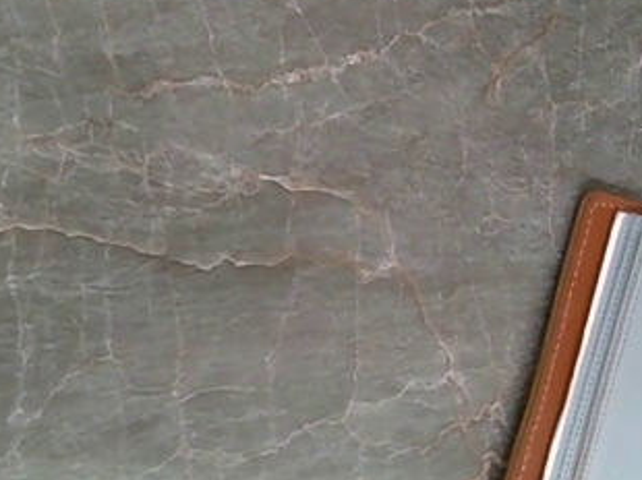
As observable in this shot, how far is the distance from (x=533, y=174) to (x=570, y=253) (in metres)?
0.025

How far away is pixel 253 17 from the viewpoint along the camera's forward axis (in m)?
0.192

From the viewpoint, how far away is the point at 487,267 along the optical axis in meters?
0.219

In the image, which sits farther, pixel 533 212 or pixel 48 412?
pixel 533 212

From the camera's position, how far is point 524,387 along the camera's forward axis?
0.228m

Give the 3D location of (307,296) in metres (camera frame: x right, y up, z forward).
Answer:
(-0.003, -0.014, 0.207)

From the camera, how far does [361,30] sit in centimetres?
19.9

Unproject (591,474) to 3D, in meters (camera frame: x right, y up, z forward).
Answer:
(0.077, -0.066, 0.226)

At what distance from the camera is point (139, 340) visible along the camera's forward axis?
0.199 m

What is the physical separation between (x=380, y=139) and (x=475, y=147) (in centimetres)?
2.7

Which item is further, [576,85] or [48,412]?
[576,85]

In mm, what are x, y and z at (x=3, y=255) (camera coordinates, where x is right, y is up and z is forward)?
(-71, -3, 188)

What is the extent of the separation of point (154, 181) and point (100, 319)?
0.035 metres

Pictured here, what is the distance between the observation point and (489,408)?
0.226 metres

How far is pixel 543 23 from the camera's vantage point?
211 mm

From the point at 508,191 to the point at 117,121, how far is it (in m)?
0.102

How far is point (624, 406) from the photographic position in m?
0.226

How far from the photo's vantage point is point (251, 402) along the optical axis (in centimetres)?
20.8

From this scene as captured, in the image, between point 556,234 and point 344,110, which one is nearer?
point 344,110
